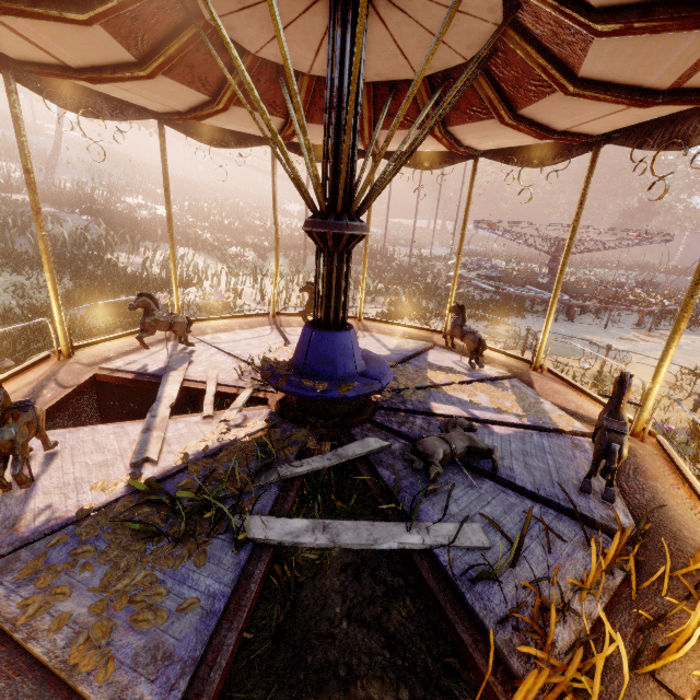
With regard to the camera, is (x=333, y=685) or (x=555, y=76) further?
(x=555, y=76)

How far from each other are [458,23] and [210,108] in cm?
315

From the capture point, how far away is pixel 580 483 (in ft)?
11.0

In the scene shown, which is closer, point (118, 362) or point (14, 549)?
point (14, 549)

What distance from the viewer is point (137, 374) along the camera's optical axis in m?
4.89

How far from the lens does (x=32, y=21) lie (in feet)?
8.95

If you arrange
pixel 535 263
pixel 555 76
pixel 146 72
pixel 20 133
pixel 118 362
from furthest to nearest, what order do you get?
pixel 535 263 > pixel 118 362 > pixel 20 133 > pixel 146 72 > pixel 555 76

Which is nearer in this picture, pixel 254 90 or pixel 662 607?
pixel 662 607

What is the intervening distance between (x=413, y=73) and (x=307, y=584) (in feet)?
17.9

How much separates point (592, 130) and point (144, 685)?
643cm

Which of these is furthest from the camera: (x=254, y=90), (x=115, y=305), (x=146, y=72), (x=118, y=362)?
(x=115, y=305)

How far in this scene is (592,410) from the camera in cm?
466

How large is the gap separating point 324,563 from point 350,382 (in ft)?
5.71

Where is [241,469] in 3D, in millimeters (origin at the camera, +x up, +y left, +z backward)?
(-1097, 997, -3205)

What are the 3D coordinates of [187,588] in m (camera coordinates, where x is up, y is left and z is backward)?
(-1.47, 1.00, -2.16)

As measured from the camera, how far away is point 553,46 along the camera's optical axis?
9.46 feet

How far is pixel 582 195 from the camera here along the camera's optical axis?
4.96 m

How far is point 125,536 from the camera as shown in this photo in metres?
2.44

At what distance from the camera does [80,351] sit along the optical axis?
16.9ft

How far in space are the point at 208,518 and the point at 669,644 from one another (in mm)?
2917

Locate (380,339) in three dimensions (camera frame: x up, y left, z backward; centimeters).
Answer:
(21, -61, -711)

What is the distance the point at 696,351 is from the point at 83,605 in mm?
18245

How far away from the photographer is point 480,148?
5.68 metres
